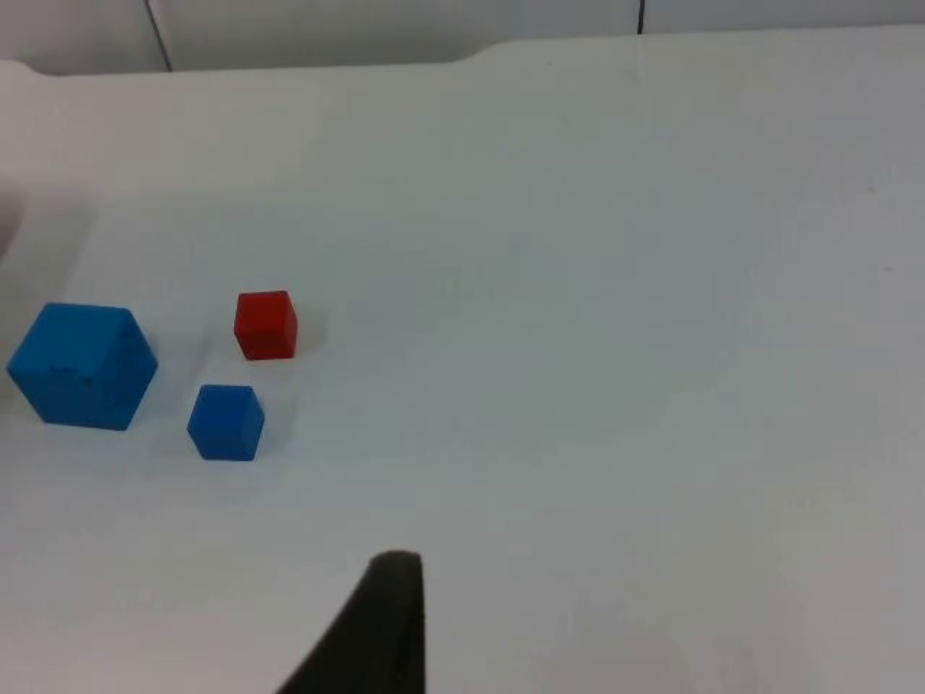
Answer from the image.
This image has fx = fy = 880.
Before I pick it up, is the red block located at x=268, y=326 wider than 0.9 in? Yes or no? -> yes
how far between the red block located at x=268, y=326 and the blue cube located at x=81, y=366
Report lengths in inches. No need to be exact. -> ~4 in
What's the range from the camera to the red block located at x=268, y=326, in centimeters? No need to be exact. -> ~50 cm
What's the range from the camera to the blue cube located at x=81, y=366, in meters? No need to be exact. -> ~0.46 m
